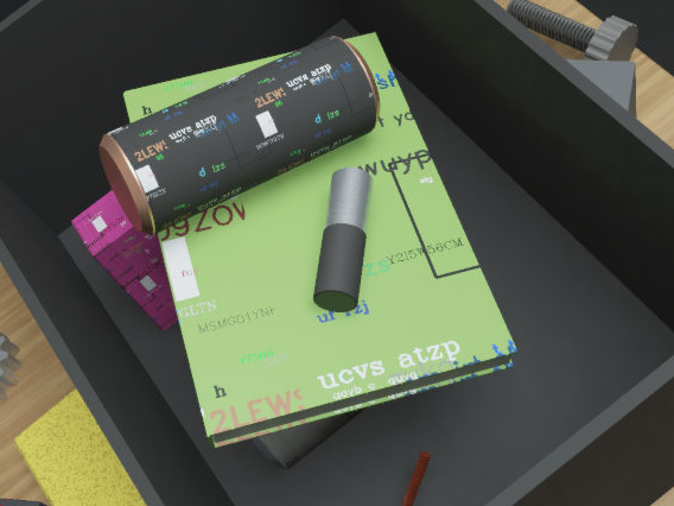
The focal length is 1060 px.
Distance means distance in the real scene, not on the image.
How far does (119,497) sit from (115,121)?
23.8 centimetres

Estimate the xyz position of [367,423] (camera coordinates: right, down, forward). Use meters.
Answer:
(0.017, 0.096, 0.600)

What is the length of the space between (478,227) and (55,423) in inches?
10.94

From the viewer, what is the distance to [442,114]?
0.681 meters

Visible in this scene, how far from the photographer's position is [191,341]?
49.4 cm

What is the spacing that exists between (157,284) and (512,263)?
0.209 m

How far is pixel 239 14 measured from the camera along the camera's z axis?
2.218 feet

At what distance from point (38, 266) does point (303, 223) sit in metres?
0.145

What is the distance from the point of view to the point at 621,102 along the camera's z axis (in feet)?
1.912

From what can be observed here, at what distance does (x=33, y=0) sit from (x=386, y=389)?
0.294 m

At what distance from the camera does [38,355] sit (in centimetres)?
68.0

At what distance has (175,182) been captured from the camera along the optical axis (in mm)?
487

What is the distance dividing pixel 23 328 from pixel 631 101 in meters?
0.406

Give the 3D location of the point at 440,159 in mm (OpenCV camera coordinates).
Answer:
(65, -58, 666)

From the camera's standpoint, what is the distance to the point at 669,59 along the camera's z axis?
1496 millimetres

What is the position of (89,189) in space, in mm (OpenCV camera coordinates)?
(-166, -43, 704)

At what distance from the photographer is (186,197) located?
0.494m

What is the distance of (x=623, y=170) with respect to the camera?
487 millimetres
